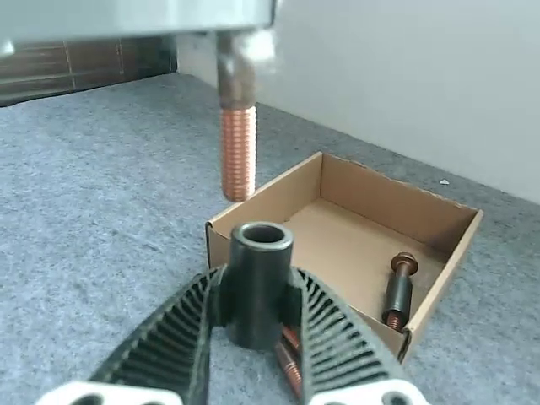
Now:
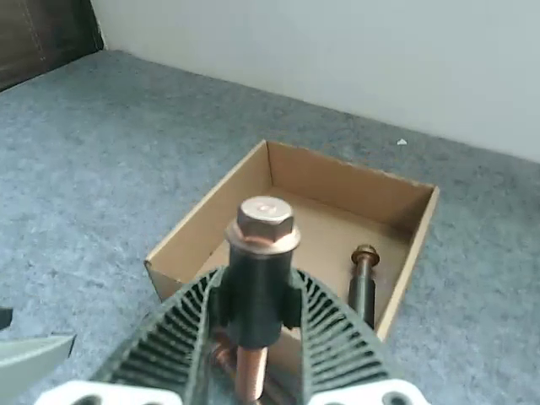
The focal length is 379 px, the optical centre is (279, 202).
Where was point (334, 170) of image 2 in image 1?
[382, 185]
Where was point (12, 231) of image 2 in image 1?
[80, 195]
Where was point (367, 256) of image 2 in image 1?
[407, 263]
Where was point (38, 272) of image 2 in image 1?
[100, 230]
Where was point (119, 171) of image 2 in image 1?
[180, 165]
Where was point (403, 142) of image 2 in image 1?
[446, 182]
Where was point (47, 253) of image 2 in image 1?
[110, 217]
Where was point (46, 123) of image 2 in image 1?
[120, 120]
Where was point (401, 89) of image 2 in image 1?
[448, 135]
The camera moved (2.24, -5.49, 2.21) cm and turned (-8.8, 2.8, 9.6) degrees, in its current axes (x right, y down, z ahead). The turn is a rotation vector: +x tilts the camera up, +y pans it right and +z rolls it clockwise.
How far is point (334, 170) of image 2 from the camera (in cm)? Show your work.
Match in image 1: (382, 185)
Lens distortion: small
Without the rotation = (382, 185) rotated by (8.8, -2.8, -9.6) degrees = (355, 111)
Parallax in y = 111 - 170 = -59 px
Pixels from centre = 111 - 202 = -91 px
Depth = (focal length * move down - pixels from centre * move ahead) / parallax = (379 * (-5.49) - (-91) * 2.21) / (-59) = (-2080.71 - (-201.11)) / (-59) = -1879.6 / (-59) = 31.9 cm
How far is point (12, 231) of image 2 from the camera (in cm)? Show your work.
Match in image 1: (80, 195)
Lens distortion: small
Without the rotation = (80, 195) rotated by (8.8, -2.8, -9.6) degrees = (51, 172)
Parallax in y = 172 - 231 = -59 px
Pixels from centre = 172 - 202 = -30 px
Depth = (focal length * move down - pixels from centre * move ahead) / parallax = (379 * (-5.49) - (-30) * 2.21) / (-59) = (-2080.71 - (-66.3)) / (-59) = -2014.41 / (-59) = 34.1 cm
